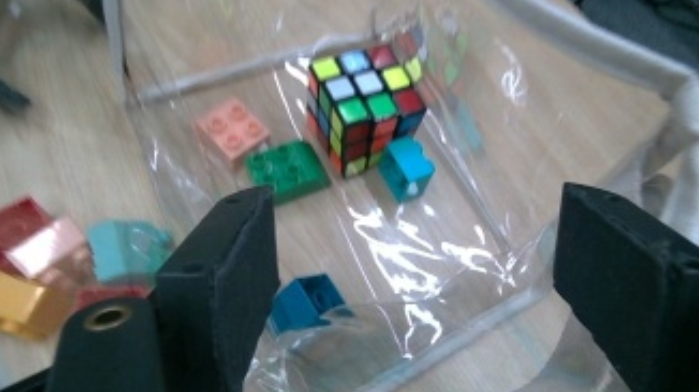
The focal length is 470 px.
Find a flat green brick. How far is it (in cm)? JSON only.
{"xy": [290, 170], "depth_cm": 29.1}
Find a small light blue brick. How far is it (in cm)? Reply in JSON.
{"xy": [410, 170], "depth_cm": 29.4}
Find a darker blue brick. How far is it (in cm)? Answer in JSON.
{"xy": [305, 305], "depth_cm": 24.4}
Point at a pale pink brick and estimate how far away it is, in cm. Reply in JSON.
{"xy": [228, 133], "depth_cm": 29.6}
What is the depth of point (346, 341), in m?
0.27
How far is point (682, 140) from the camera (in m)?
0.11
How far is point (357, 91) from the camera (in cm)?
28.3
